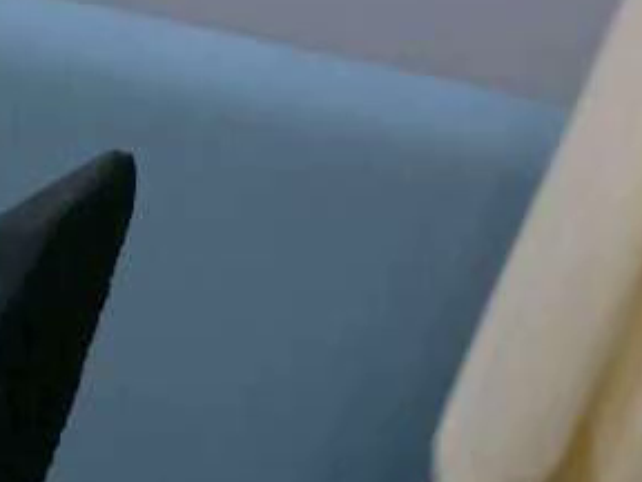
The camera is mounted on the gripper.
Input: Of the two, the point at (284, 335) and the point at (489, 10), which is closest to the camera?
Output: point at (284, 335)
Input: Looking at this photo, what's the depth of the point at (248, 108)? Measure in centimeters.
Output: 64.5
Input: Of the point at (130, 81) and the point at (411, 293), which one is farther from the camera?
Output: point at (411, 293)
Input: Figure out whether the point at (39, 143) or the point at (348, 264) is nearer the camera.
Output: point at (39, 143)
